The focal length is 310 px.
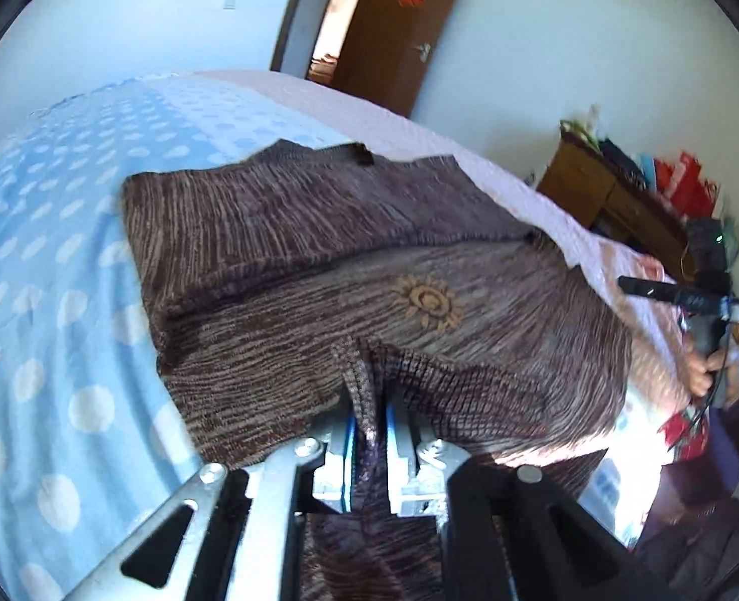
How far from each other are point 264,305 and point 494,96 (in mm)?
2292

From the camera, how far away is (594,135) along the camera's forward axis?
1.230 m

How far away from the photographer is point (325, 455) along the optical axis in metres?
0.074

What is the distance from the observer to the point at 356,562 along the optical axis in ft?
0.294

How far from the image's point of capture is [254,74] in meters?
0.853

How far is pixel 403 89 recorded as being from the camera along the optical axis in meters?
2.056

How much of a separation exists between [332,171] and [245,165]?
0.093m

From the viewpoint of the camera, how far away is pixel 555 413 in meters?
0.169

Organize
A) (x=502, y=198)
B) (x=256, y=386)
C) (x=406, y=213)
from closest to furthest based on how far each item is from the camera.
(x=256, y=386) → (x=406, y=213) → (x=502, y=198)

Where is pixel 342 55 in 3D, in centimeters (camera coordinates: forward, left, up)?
(222.7, 25.6, 230.7)

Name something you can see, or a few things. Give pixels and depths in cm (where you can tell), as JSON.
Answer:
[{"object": "gold sun emblem", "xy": [428, 302], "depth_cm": 21.9}, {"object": "wooden dresser", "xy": [626, 204], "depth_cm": 102.8}, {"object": "blue dotted cover", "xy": [44, 319]}, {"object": "brown knit sweater", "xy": [330, 249], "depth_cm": 22.5}]

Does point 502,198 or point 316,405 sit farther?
point 502,198

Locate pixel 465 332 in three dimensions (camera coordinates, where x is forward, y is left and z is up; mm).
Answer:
(209, -67, -22)

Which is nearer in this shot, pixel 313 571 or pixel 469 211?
pixel 313 571

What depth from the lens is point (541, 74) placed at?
54.42 inches

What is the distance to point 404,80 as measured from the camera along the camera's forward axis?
200.7 centimetres

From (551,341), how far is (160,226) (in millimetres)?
325

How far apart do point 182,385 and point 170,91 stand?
796mm
